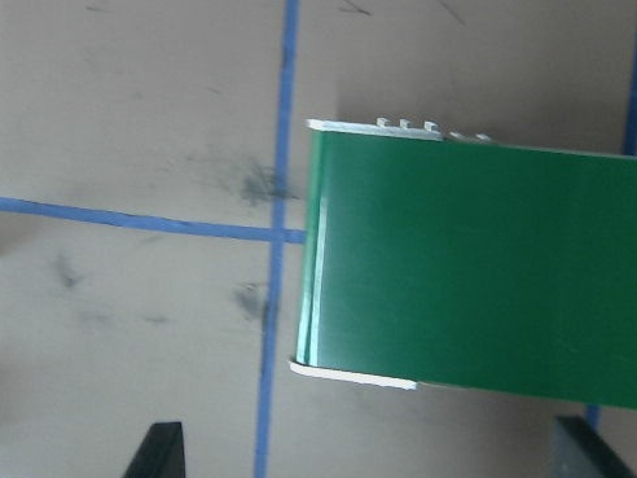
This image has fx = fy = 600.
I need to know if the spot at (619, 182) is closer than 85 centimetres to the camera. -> Yes
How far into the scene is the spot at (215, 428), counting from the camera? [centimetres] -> About 47.9 centimetres from the camera.
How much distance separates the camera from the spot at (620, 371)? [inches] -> It's roughly 14.6 inches from the lens.
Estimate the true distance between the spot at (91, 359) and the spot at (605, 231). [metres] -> Looks like 0.388 metres.
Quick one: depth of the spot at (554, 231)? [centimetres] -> Estimated at 36.3 centimetres.
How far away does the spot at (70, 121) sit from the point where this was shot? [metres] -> Its depth is about 0.456 metres.
